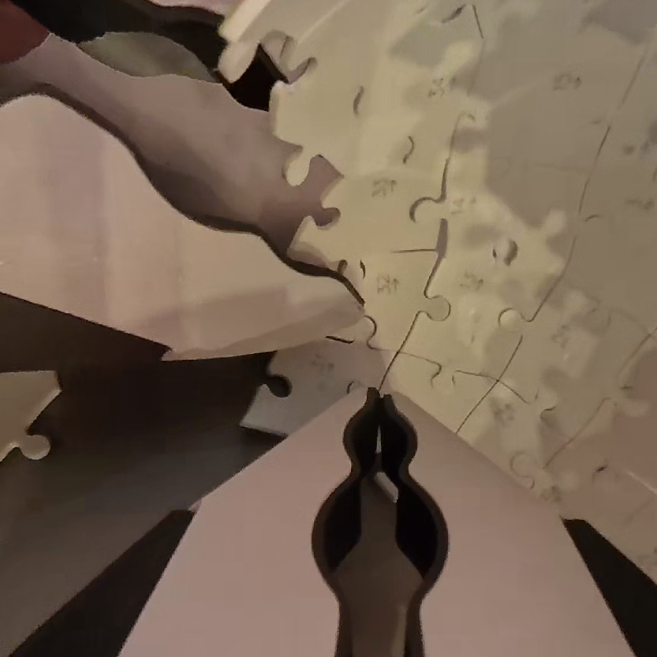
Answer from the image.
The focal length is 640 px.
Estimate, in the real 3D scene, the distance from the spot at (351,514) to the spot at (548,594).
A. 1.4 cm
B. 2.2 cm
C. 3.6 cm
C. 3.6 cm

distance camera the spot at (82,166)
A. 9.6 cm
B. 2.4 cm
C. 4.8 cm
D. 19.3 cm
A. 9.6 cm

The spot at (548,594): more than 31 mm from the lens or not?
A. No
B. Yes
B. Yes

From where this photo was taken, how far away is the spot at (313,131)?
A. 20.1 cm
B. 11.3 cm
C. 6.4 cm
B. 11.3 cm

